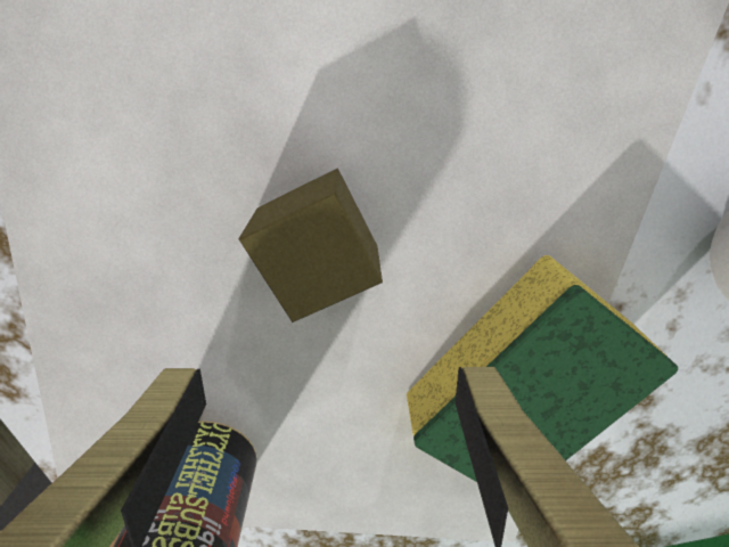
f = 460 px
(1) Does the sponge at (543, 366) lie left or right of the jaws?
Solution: Right, I think.
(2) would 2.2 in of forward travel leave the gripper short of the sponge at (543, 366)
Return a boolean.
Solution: true
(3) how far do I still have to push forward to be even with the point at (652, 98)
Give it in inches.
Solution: Around 4.2 in to go.
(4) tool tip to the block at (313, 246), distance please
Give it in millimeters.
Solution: About 67 mm straight-line.
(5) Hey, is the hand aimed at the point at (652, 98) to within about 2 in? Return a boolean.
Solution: false
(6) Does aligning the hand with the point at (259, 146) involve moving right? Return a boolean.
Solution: false
